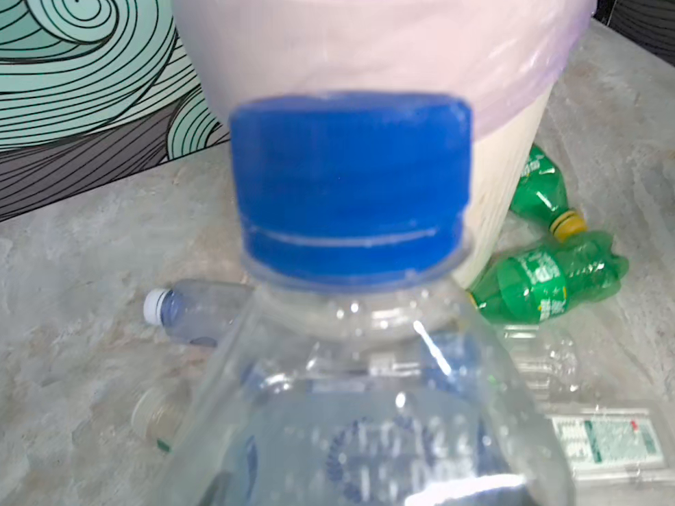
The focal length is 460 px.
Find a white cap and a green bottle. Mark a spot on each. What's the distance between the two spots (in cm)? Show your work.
White cap: pixel (154, 302), depth ≈ 42.0 cm
Green bottle: pixel (529, 287), depth ≈ 39.1 cm
Offset across the image ≈ 33.0 cm
Depth offset = 42.0 − 39.1 = 2.9 cm
Total distance = √(offset across the image² + depth offset²) = √(33.0² + 2.9²) = 33.1 cm
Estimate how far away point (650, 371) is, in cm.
40.1
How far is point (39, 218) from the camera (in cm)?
54.8
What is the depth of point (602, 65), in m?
0.685
